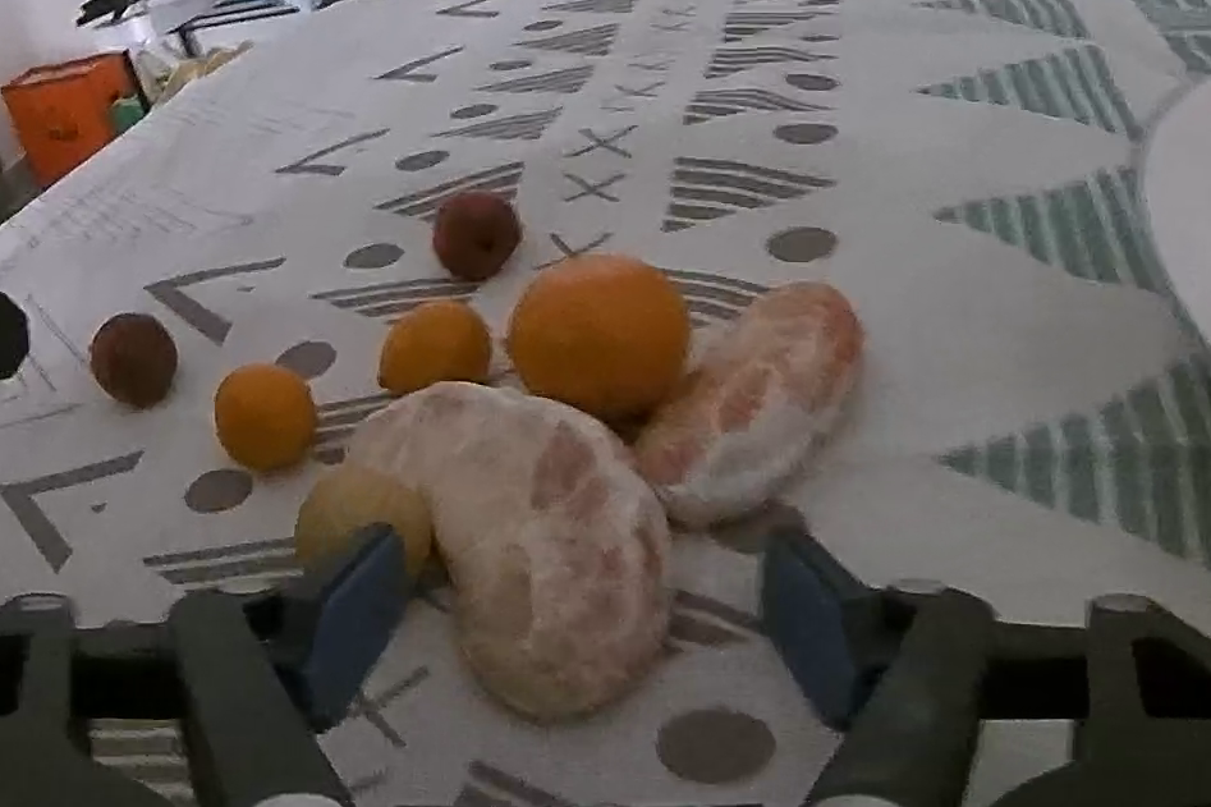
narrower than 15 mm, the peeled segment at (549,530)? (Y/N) N
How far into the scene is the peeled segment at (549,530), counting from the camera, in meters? 0.138 m from the camera.
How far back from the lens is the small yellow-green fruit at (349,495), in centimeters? About 14.8 cm from the camera.
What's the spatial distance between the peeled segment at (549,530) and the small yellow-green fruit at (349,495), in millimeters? Somewhere around 34 mm.
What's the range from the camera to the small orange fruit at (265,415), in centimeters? The camera is 21.0 cm from the small orange fruit at (265,415).
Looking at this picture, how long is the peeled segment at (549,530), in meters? Roughly 0.059 m at its longest.
